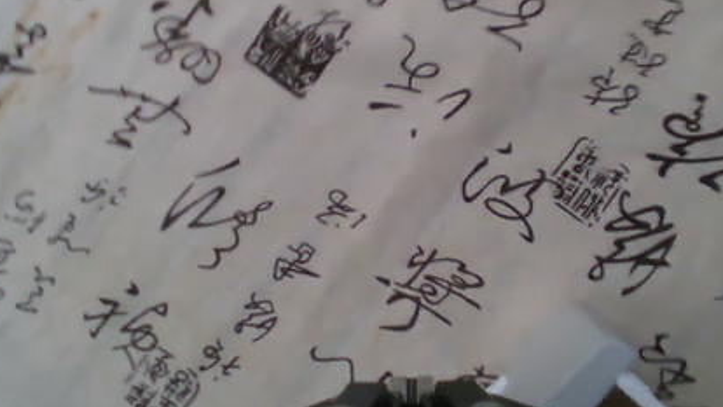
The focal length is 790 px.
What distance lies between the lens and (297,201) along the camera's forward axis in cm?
34.2

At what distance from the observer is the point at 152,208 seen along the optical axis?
0.346 meters

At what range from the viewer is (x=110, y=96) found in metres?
0.345

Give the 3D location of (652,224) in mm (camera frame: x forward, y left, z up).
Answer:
(331, -125, -9)

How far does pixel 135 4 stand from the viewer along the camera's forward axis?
342mm

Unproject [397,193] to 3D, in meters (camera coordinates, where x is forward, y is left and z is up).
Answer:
(0.339, -0.015, 0.005)

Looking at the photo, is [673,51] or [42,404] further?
[42,404]

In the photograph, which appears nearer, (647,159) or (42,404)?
(647,159)

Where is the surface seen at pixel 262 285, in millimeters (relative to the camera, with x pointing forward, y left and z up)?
(345, 42, -35)

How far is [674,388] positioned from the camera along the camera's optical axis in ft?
1.093

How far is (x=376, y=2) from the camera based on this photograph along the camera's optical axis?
0.334 meters

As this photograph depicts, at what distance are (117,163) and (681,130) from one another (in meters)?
0.241

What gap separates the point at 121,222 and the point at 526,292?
17.6 centimetres

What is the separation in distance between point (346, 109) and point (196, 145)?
0.066 meters

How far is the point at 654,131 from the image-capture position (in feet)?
1.076

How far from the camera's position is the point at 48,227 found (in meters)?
0.350

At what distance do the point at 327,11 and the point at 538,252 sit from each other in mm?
137

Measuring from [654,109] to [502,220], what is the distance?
81 mm

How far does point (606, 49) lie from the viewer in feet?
1.076

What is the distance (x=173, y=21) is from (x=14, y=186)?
97 mm
